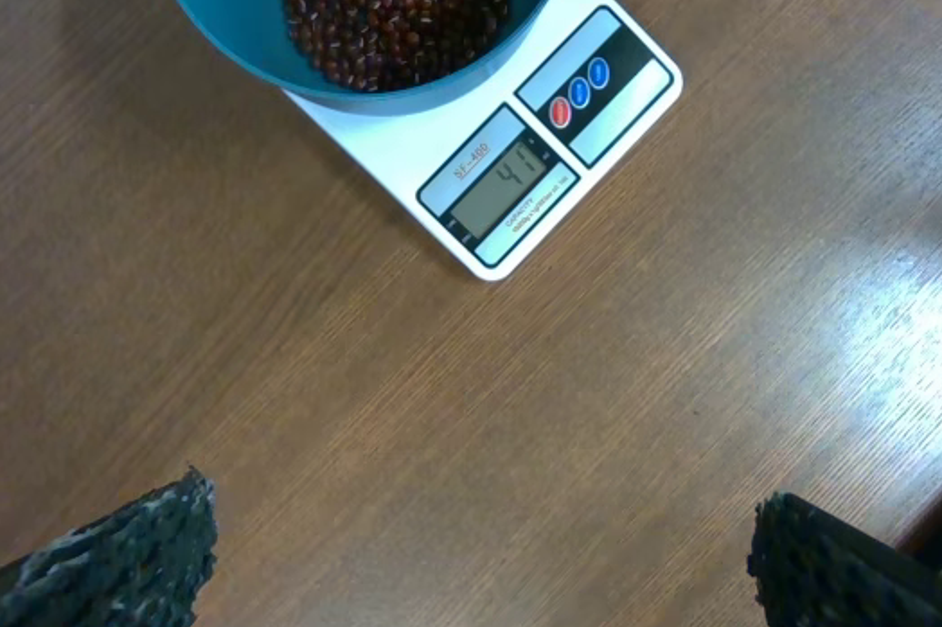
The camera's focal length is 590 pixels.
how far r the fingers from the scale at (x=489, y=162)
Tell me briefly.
Approximately 23 cm.
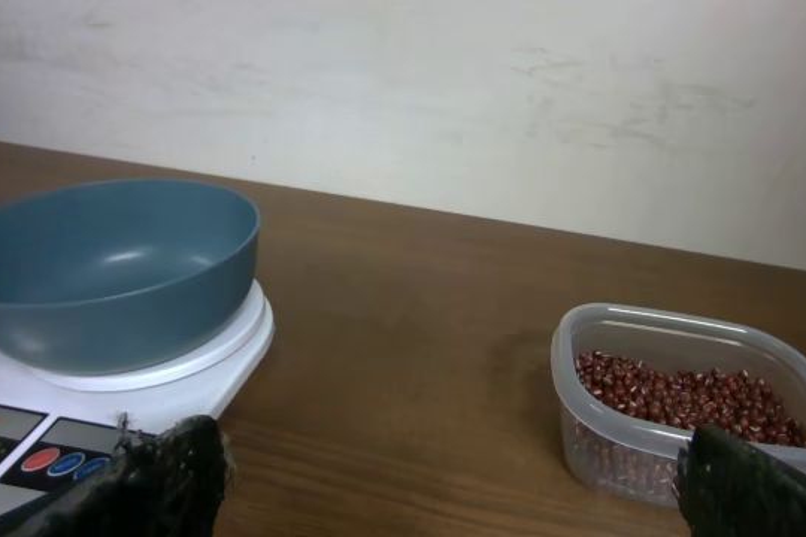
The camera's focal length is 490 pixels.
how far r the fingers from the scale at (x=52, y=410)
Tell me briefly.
Approximately 29 cm.
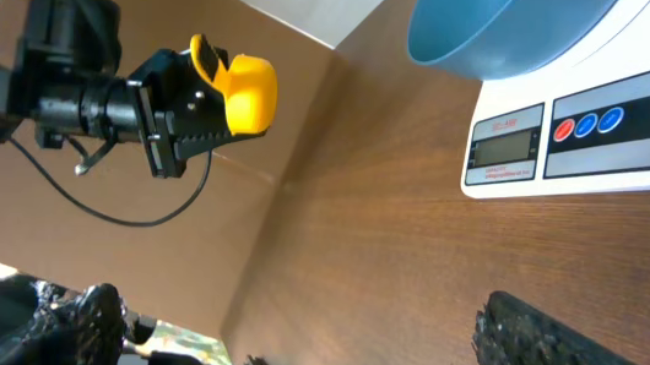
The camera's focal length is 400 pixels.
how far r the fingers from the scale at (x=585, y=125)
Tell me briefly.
Approximately 22 cm.
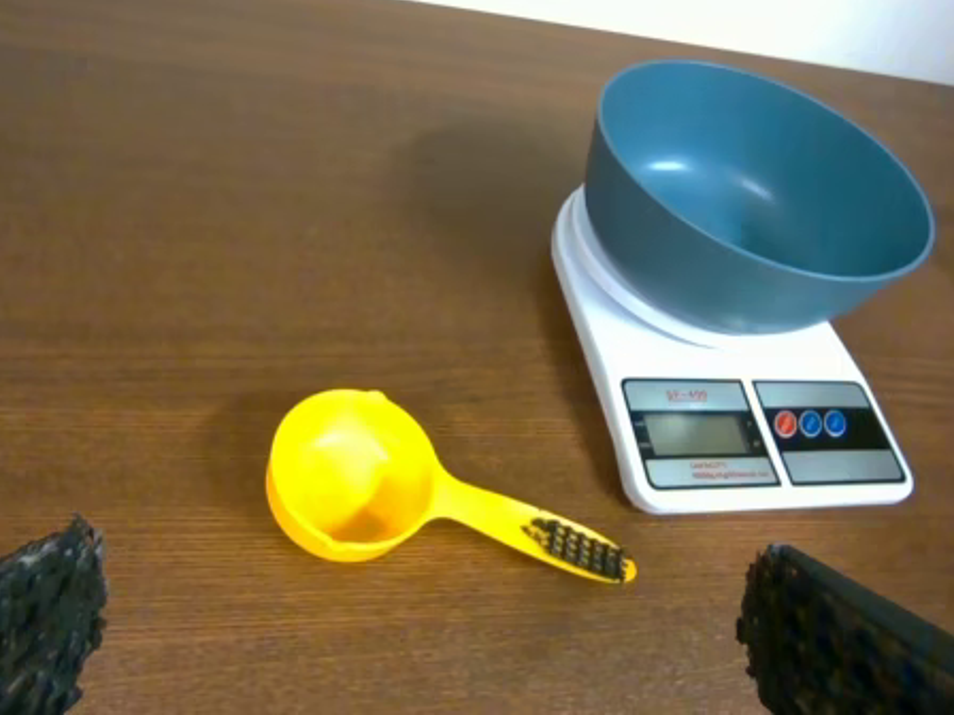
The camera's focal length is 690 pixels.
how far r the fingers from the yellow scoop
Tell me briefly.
Approximately 19 cm.
